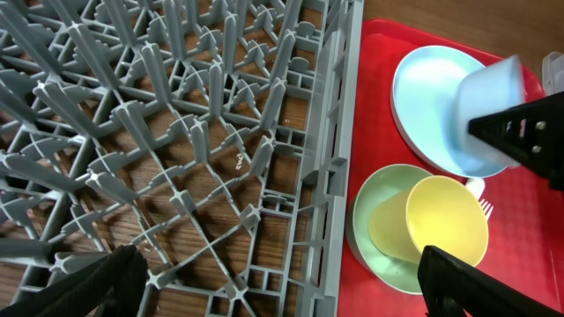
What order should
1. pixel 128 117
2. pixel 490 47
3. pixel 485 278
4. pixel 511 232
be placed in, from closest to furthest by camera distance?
1. pixel 485 278
2. pixel 128 117
3. pixel 511 232
4. pixel 490 47

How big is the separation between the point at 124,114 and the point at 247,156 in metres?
0.121

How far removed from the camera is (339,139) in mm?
218

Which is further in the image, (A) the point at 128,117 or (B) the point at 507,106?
(B) the point at 507,106

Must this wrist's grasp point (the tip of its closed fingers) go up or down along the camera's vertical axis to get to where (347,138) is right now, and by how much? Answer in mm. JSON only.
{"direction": "up", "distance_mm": 50}

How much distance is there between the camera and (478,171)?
34.3cm

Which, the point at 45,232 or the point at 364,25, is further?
the point at 364,25

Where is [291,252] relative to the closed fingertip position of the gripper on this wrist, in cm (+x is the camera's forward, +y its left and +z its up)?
(18.0, -0.9, -5.5)

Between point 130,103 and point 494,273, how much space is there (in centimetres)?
40.4

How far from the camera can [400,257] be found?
0.859 feet

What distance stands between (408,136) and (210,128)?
0.226 metres

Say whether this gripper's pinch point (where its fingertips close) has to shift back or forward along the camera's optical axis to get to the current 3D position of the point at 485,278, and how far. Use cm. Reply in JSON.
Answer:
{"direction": "back", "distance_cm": 2.6}

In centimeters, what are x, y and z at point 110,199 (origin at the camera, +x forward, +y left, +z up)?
(25.9, 15.7, -3.6)

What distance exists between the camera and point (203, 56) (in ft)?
1.048

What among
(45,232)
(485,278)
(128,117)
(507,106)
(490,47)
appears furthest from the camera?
(490,47)

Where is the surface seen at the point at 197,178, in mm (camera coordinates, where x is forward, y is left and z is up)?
(283, 84, -18)

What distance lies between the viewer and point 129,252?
87mm

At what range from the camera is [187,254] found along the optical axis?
0.849ft

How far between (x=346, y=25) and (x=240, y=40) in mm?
124

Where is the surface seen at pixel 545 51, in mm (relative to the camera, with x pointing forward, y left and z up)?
(467, -433, 179)

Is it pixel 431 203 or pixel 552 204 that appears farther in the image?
pixel 552 204

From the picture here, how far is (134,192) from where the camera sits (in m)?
0.246

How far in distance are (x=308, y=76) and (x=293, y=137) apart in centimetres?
7.8

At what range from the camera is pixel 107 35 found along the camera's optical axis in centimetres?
28.8

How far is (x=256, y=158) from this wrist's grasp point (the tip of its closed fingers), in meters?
0.159

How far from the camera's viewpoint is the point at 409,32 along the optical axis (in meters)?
0.394

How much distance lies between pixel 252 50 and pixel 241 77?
0.032m
